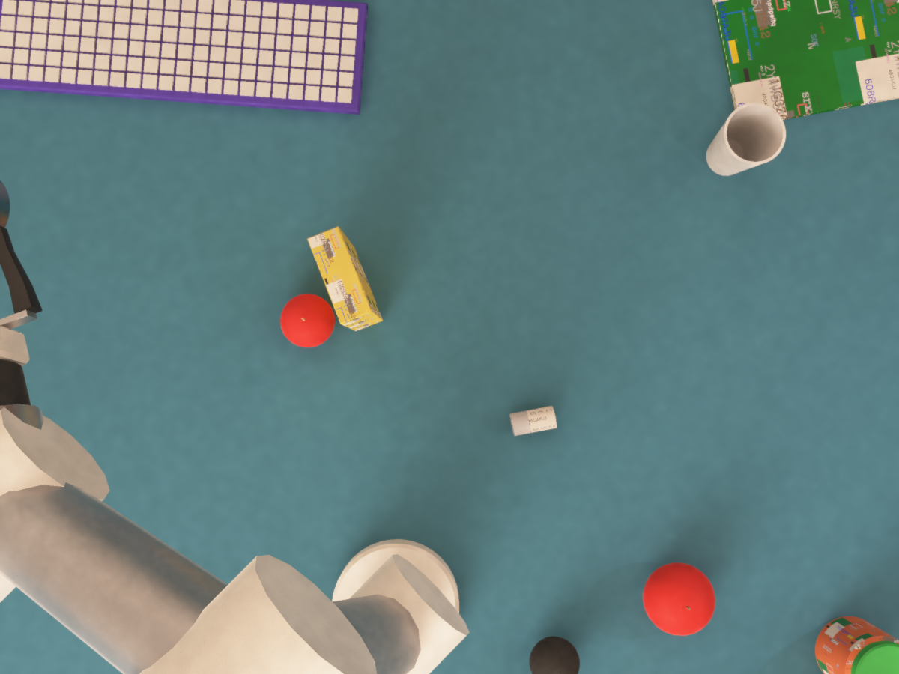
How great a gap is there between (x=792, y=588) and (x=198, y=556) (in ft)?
2.269

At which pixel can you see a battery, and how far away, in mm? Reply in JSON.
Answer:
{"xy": [533, 421], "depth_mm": 1086}

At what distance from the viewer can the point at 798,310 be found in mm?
1117

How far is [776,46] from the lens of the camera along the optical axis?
1.120 meters

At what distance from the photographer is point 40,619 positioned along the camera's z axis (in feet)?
3.618

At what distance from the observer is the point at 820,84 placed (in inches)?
44.02

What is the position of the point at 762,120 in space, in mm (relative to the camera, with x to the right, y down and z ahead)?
(343, -238, 1045)

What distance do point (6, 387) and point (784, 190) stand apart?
859mm

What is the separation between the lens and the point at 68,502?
709mm

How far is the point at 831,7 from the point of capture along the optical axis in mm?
1122

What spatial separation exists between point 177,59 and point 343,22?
7.81 inches

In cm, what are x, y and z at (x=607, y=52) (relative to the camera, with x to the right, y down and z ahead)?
(18.7, -33.8, 112.9)

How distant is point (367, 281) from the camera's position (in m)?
1.105

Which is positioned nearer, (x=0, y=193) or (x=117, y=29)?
(x=0, y=193)

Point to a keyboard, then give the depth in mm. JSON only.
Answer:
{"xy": [189, 51], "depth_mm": 1111}

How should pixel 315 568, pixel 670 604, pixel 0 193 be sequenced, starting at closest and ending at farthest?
pixel 0 193 < pixel 670 604 < pixel 315 568

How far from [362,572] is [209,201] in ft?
1.530

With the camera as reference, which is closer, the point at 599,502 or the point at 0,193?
the point at 0,193

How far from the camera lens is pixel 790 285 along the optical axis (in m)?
1.119
